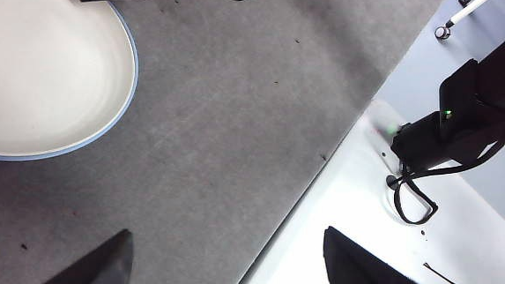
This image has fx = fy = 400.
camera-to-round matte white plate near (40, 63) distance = 13 inches.
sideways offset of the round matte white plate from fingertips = 6 inches to the left.
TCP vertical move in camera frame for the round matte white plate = Up.
